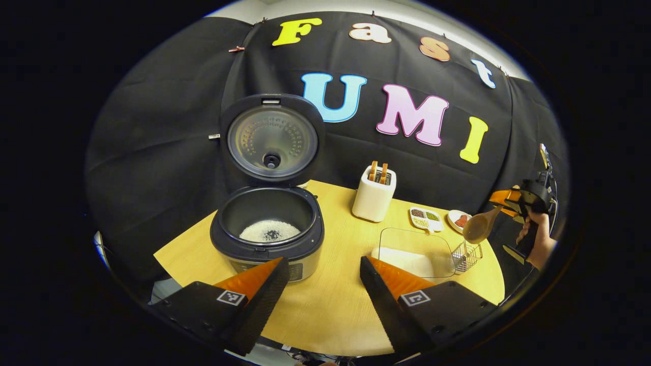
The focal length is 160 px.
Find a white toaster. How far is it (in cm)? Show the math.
Location: (374, 194)
Edges: (357, 188), (391, 198)
Size in pixels = √((391 − 357)² + (198 − 188)²) = 35 px
True size ≈ 11.9 cm
Distance = focal length × true size / size in pixels = 160 × 11.9 / 35 = 54.4 cm
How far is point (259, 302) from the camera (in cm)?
6.8
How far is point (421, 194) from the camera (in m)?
0.738
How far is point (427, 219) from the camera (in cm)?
55.7
